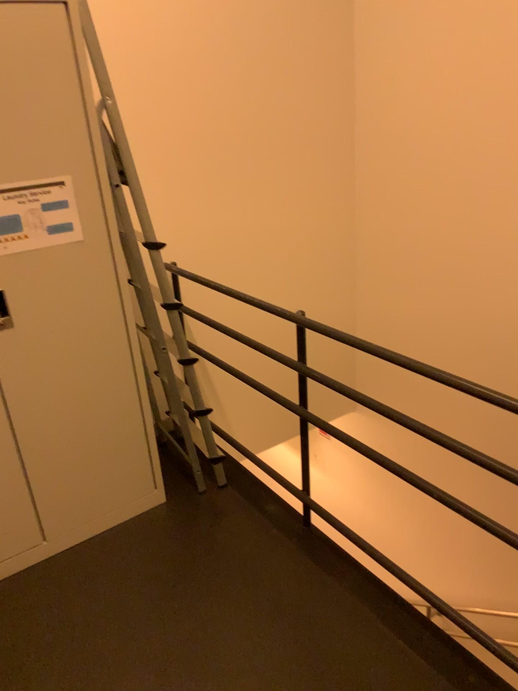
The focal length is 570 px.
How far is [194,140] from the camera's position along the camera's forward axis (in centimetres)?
264

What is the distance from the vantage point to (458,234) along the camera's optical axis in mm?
2744

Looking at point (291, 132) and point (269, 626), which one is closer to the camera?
point (269, 626)

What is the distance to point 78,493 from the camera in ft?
7.24

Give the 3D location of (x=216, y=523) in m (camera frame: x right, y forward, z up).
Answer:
(-0.17, 2.30, -0.74)

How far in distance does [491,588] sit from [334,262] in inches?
80.5

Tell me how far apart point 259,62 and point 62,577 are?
2.38 m

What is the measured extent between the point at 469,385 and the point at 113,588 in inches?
56.0

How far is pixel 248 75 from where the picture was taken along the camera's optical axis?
8.85 ft

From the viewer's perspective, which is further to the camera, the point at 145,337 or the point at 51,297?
the point at 145,337

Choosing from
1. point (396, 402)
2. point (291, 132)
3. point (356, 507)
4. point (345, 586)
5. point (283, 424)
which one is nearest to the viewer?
point (345, 586)

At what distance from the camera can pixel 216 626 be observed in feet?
6.02

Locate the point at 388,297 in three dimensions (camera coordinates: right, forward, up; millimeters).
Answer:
(741, 3252, 233)

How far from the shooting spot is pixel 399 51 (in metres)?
2.76

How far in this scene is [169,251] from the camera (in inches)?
107

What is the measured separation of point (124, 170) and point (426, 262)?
1.66 metres

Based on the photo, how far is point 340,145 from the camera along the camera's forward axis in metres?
3.15

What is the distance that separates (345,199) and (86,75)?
5.91 ft

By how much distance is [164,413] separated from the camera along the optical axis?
2514mm

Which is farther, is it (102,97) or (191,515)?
(191,515)

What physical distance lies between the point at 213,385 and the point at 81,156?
5.18 feet

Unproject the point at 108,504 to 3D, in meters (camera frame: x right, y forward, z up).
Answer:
(-0.60, 2.30, -0.67)

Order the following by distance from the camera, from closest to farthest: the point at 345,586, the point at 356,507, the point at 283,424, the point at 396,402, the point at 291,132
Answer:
the point at 345,586 → the point at 291,132 → the point at 396,402 → the point at 283,424 → the point at 356,507
